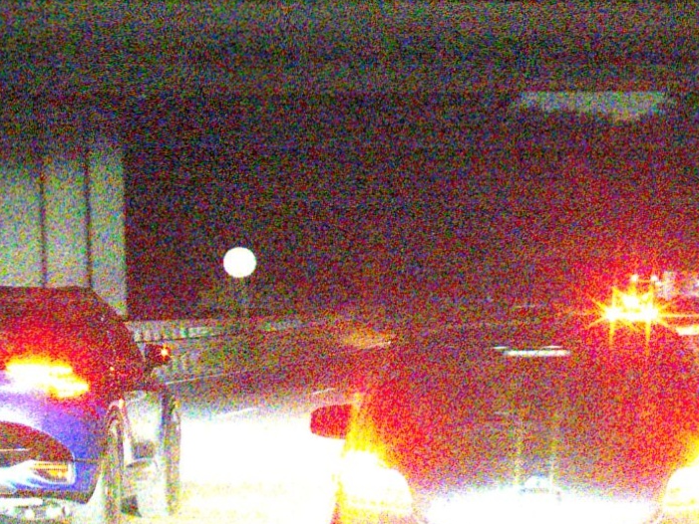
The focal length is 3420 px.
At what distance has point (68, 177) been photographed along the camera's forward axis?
63.5m

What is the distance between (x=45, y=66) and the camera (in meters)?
57.5

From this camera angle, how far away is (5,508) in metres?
20.2

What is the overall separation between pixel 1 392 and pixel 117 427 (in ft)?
3.91

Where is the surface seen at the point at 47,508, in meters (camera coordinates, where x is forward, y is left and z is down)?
(20.41, 1.80, 1.46)

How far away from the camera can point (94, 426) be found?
2017cm

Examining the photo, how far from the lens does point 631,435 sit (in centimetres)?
1187

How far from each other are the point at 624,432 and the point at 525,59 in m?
47.2

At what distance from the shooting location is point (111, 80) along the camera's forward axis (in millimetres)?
66075

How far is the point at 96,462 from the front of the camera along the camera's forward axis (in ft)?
65.5

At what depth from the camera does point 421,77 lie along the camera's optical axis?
5876 cm

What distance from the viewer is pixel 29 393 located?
19.9 meters

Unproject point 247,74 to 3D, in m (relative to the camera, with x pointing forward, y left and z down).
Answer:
(58.12, 1.73, -3.16)

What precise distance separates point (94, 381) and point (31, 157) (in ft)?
142

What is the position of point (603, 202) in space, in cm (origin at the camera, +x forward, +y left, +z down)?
(1167, -87, -20)
